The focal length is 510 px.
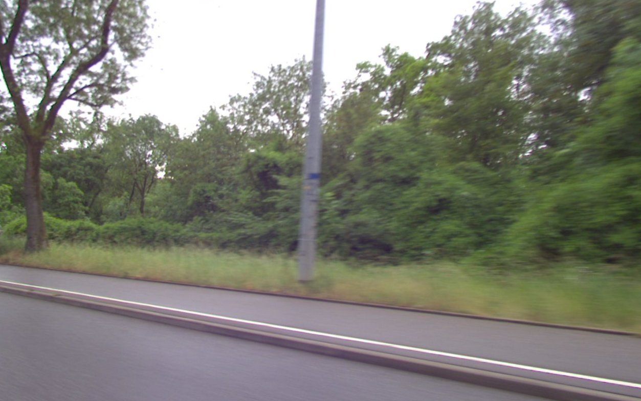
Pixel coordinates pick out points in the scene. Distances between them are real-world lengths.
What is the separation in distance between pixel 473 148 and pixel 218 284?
1016 centimetres

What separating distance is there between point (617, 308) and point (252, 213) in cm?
1608

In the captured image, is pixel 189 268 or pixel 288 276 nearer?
pixel 288 276

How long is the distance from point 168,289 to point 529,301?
22.0 ft

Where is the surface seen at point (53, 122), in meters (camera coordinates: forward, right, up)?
(16.68, -9.22, 2.64)

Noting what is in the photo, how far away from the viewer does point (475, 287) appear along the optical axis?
8.46m

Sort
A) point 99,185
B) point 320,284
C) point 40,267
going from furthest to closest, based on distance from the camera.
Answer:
1. point 99,185
2. point 40,267
3. point 320,284

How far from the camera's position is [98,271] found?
43.2 feet

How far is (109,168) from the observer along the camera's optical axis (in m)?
54.3

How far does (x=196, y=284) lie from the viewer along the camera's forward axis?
10836mm

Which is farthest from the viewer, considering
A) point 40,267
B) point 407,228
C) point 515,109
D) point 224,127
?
point 224,127

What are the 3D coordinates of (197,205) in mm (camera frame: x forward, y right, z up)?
(33488, -8295, -314)

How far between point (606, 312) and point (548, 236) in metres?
3.30

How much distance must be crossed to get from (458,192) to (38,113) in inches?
587

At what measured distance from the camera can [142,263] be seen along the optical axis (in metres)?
12.8

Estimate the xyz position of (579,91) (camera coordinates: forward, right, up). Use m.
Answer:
(13.32, 6.19, 2.56)

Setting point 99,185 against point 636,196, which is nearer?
point 636,196

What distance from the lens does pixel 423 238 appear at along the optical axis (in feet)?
42.7

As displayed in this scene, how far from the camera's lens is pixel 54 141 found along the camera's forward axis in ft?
56.9

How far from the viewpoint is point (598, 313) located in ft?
23.3

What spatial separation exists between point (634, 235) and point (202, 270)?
8313 mm

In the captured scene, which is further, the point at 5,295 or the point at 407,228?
the point at 407,228

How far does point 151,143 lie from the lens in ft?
181
